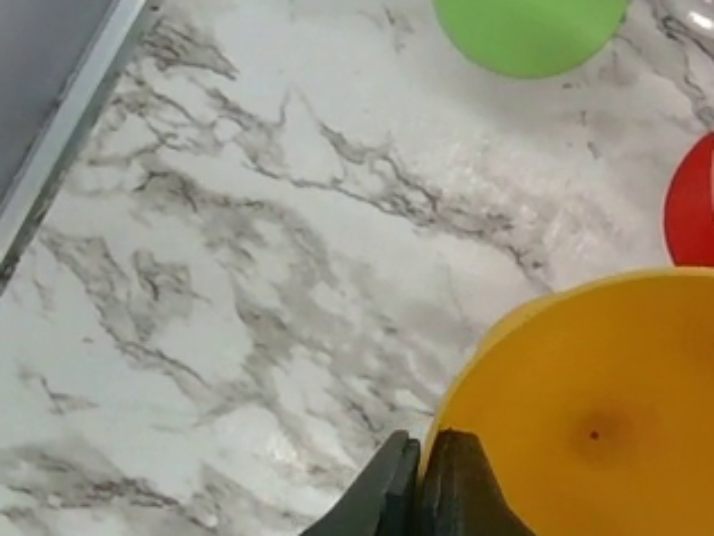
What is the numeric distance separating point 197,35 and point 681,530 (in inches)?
10.90

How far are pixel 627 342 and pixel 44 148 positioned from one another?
0.998 ft

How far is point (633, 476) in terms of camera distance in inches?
6.62

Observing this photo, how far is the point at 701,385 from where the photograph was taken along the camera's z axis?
155 mm

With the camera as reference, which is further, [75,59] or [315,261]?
[75,59]

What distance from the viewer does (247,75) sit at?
0.36 meters

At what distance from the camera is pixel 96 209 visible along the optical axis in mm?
371

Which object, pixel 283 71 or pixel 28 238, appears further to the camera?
pixel 28 238

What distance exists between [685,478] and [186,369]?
0.771ft

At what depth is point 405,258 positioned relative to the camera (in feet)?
1.12

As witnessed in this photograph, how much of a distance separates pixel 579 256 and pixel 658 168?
4.4 centimetres

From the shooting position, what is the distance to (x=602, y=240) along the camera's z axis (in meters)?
0.33

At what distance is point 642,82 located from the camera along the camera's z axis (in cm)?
32.6

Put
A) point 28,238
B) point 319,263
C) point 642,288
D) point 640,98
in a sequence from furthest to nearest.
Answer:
point 28,238 > point 319,263 > point 640,98 > point 642,288

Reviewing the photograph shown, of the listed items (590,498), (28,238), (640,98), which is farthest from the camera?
(28,238)

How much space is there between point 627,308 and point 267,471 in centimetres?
23.3

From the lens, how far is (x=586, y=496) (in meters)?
0.17

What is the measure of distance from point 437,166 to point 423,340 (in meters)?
0.07

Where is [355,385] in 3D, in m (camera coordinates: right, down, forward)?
(0.000, 0.046, 0.344)

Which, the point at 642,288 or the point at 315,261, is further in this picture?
the point at 315,261

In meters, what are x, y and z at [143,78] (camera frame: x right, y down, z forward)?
(-0.083, -0.074, 0.369)

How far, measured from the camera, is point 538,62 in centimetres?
33.2

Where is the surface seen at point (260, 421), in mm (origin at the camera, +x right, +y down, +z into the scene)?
(-37, 60, 351)
